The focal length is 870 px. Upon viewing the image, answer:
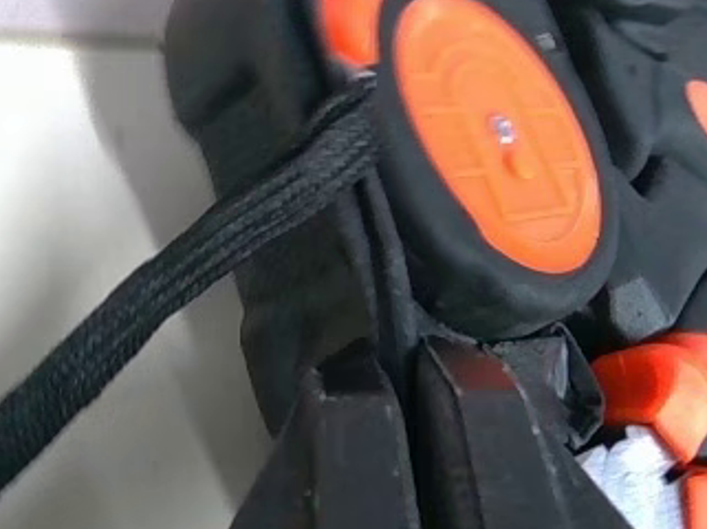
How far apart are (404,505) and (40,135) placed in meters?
0.084

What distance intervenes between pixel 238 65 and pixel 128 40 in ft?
0.126

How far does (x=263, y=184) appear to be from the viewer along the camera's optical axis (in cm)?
9.8

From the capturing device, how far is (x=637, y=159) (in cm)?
17.1

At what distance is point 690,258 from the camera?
0.571 feet

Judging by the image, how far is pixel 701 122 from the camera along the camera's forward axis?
0.190 m

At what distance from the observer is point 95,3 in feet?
0.464

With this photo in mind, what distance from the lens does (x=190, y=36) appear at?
0.119 m

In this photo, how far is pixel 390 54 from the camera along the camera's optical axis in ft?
0.386

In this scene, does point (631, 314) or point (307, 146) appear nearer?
point (307, 146)

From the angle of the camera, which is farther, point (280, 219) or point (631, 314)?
point (631, 314)

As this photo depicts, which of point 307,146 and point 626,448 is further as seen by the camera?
point 626,448

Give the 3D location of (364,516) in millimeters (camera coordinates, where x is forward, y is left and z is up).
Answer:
(64, -1, -19)

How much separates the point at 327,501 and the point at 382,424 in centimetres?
1.1

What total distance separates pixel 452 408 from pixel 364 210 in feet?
0.112

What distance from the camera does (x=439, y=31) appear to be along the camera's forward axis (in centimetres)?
12.8

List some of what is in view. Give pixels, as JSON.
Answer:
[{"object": "black cord", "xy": [117, 333]}]

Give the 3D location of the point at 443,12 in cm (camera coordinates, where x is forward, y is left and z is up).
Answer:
(13.2, -1.3, 3.7)
